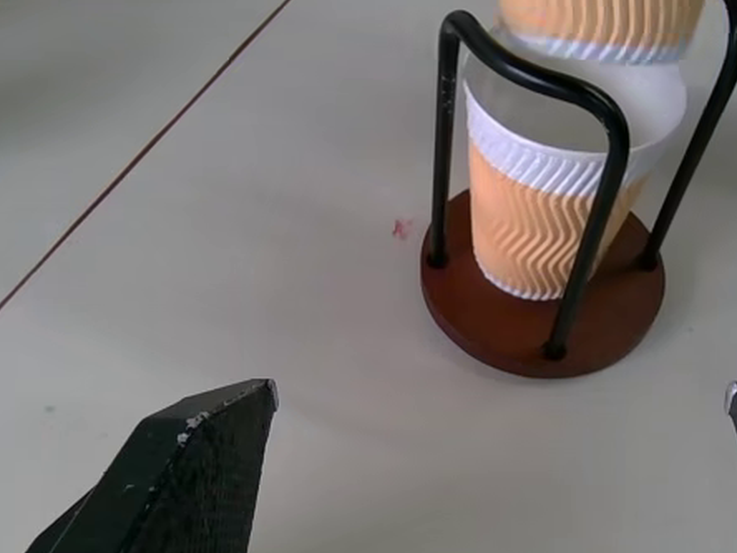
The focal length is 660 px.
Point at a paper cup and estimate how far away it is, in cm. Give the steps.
Pixel: (596, 7)
Opposite edges: (500, 8), (701, 8)
Apparent size = 701 − 500 = 201 px
Actual size ≈ 5.4 cm
Distance = focal length × actual size / apparent size = 660 × 5.4 / 201 = 17.7 cm
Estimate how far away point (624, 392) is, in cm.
25.4
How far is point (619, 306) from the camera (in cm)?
26.5
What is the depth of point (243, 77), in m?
0.344
